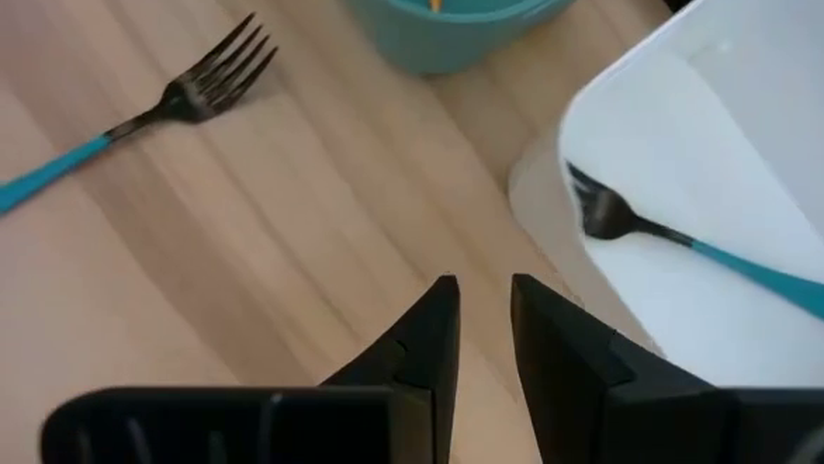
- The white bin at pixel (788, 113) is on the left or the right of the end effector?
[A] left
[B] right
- B
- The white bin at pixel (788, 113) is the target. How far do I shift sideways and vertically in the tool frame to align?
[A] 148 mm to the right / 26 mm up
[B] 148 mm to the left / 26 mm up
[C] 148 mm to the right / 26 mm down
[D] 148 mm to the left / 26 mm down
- A
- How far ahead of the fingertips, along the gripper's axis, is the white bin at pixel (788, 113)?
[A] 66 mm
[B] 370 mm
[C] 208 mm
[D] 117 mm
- D
